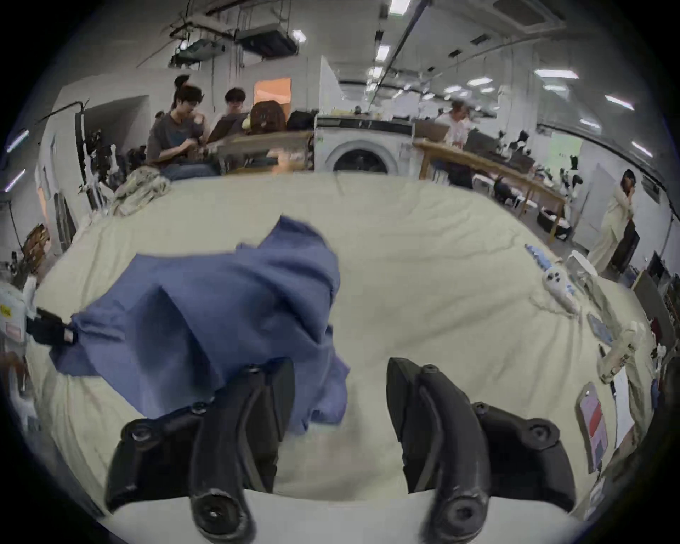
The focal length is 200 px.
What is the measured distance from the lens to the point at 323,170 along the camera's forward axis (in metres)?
1.15

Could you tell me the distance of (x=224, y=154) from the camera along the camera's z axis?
49.26 inches

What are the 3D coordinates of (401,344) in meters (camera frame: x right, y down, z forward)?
(0.066, 0.077, 0.201)

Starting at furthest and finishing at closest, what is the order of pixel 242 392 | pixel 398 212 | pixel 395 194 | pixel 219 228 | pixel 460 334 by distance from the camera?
pixel 395 194
pixel 398 212
pixel 219 228
pixel 460 334
pixel 242 392

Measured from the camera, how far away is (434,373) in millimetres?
76

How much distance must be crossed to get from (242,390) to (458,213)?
615mm

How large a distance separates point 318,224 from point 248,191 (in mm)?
350

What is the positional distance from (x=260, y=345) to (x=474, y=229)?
528 millimetres

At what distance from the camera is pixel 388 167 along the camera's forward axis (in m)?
1.11

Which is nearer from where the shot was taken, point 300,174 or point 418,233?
point 418,233

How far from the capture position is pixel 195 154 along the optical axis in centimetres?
112.7

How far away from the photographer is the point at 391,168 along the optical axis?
3.635ft

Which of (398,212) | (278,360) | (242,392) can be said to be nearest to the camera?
(242,392)

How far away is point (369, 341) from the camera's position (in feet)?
0.67

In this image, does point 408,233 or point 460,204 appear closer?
point 408,233

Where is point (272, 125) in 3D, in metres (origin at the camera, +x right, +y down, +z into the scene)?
(-0.426, -0.922, 1.007)

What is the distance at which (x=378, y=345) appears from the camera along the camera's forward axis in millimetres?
200

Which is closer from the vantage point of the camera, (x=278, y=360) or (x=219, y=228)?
(x=278, y=360)

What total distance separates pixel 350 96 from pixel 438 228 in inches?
238.23

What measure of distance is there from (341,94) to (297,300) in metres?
6.39

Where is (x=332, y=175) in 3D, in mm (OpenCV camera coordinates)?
(-31, -371, 720)

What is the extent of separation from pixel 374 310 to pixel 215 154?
1.84m

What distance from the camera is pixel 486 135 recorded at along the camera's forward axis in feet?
3.55
